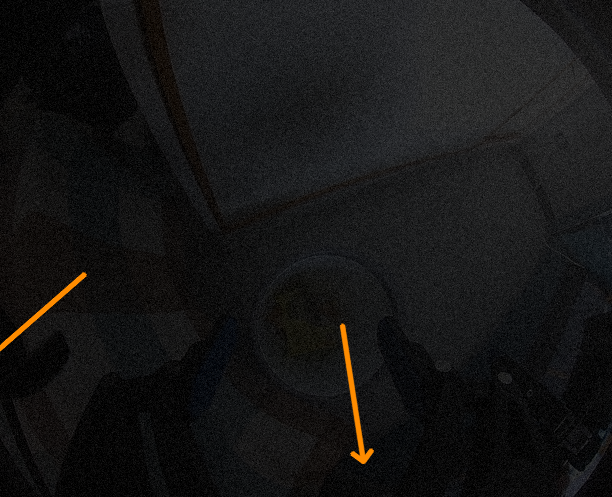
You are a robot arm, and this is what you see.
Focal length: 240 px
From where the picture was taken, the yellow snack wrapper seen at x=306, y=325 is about 461 millimetres away.
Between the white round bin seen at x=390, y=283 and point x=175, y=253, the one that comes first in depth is point x=175, y=253.
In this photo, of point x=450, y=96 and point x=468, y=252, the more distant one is point x=468, y=252.
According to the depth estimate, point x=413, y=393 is 68 millimetres from the camera.
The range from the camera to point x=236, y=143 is 202 millimetres.
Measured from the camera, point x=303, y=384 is 288 millimetres away.
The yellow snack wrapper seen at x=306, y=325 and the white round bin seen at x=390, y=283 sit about 211 millimetres from each other.
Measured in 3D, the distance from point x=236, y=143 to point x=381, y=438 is 696 millimetres.
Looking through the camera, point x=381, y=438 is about 469 millimetres away.
